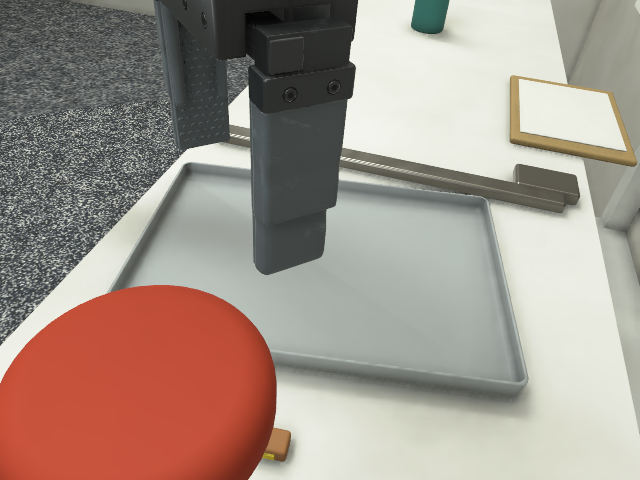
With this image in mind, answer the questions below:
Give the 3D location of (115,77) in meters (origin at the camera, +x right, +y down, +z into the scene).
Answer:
(-1.139, -0.905, 2.879)

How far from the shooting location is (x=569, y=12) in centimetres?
294.6

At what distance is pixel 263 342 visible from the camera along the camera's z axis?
65 millimetres

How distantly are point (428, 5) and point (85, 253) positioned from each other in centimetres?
137.0

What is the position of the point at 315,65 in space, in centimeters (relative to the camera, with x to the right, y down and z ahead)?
(-0.1, -5.2, 15.4)

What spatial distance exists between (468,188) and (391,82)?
1.242 ft

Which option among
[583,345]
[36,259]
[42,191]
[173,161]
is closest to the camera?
[583,345]

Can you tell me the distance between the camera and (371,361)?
0.51 metres

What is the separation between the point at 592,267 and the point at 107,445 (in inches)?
27.23

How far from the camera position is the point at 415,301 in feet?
1.88

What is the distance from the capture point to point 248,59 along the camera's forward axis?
10.469 ft

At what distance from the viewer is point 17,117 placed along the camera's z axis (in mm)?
2482

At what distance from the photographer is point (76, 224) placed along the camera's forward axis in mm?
1924

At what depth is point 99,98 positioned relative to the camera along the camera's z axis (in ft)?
8.80

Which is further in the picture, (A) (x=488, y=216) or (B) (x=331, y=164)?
(A) (x=488, y=216)

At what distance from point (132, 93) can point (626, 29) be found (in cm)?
241.9

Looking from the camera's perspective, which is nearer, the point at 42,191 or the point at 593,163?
the point at 42,191

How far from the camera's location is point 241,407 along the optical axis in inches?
2.23

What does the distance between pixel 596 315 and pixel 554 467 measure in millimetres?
208

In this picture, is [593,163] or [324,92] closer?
[324,92]

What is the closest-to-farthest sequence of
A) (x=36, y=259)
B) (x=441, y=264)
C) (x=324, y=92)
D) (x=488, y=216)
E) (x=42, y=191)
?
(x=324, y=92) < (x=441, y=264) < (x=488, y=216) < (x=36, y=259) < (x=42, y=191)

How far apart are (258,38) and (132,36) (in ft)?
11.96

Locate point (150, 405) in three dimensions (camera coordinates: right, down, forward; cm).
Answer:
(-1.8, 1.8, 5.6)
